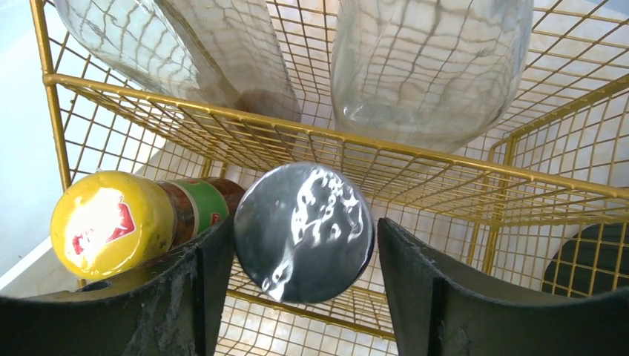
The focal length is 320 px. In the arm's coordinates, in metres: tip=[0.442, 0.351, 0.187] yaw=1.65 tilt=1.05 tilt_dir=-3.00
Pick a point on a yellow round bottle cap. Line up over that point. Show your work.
Yellow round bottle cap: pixel (112, 224)
Spot straight below the gripper: (306, 224)
Gap right in the image: about -0.047 m
Gap up in the image: about -0.003 m
Image right, in the arm's axes = (cos(yaw), sin(yaw)) = (cos(1.65), sin(1.65)) = (-0.079, 0.997)
Image up, in the arm's axes = (-sin(yaw), cos(yaw)) = (-0.997, -0.079)
Move = gap right * image right + gap up * image up = -0.047 * (-0.079, 0.997) + (-0.003) * (-0.997, -0.079) = (0.007, -0.047) m
New position = tip + move = (0.442, 0.351) + (0.007, -0.047) = (0.449, 0.304) m
Distance to move = sqrt(0.007^2 + (-0.047)^2) = 0.048 m
Lined up before moving (within 0.02 m)? 0.048 >= 0.02, so no
